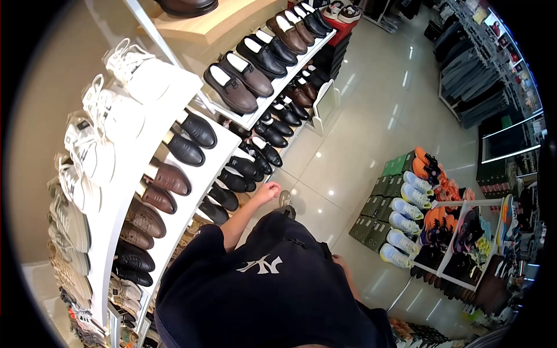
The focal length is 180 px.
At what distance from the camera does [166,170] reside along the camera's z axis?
1.985 ft

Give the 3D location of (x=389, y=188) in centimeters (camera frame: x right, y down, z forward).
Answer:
(90.5, 6.9, 127.3)

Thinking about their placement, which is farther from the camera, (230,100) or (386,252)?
(386,252)

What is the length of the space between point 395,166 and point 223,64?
1480 mm

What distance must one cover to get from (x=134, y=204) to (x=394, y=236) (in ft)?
4.505

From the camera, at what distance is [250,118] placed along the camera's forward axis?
711mm

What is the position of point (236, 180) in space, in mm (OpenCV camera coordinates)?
(-250, 5, 1009)

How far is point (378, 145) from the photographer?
70.26 inches

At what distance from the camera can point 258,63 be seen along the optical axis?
2.189 feet

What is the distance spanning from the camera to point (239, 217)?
0.505m

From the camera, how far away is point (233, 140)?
0.704m

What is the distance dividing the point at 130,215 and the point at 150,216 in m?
0.101

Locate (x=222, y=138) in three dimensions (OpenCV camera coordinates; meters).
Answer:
(-0.238, -0.174, 0.698)

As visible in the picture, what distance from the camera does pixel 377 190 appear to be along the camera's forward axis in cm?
143.5

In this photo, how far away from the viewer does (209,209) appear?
96.2 cm

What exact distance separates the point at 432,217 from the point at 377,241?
0.477 metres

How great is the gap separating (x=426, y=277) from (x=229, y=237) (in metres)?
1.382

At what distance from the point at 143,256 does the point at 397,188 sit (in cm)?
166.4

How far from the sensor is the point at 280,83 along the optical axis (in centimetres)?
73.4
